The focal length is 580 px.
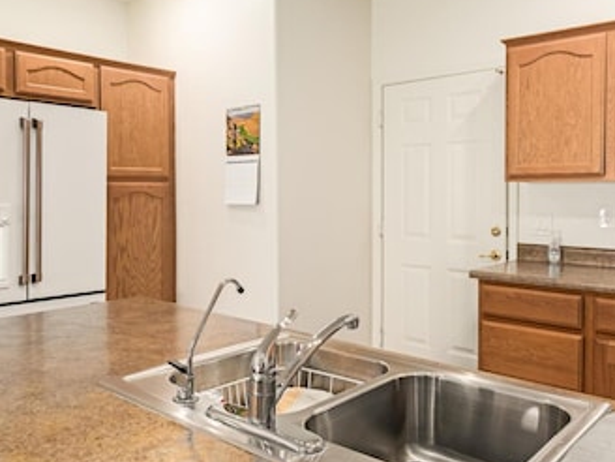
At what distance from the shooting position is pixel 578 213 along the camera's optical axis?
10.8 feet

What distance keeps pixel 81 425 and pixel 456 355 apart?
313 cm

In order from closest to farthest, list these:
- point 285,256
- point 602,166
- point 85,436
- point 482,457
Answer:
point 85,436 < point 482,457 < point 602,166 < point 285,256

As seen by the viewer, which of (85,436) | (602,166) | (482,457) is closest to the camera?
(85,436)

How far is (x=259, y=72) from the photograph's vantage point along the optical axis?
354 centimetres

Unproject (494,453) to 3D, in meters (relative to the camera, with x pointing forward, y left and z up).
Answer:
(1.26, -0.40, -0.47)

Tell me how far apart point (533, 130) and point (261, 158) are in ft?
5.21

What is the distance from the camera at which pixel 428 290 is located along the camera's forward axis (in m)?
3.98

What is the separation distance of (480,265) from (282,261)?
1.26 metres

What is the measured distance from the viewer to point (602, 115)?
287cm

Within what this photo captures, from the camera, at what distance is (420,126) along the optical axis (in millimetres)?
3943

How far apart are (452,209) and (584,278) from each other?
1143mm

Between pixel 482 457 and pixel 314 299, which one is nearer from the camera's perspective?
pixel 482 457

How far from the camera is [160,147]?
410 centimetres

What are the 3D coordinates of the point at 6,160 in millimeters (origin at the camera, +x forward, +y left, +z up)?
(3016, 1535, 368)

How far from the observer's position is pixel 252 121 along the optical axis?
11.8ft

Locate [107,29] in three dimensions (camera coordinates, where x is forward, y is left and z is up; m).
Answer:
(4.50, 1.55, 1.58)

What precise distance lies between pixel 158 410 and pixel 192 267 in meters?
2.99

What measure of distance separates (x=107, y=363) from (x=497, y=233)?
2730 mm

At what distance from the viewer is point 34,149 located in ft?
10.2

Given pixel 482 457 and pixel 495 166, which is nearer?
pixel 482 457

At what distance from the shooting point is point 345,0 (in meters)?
3.95
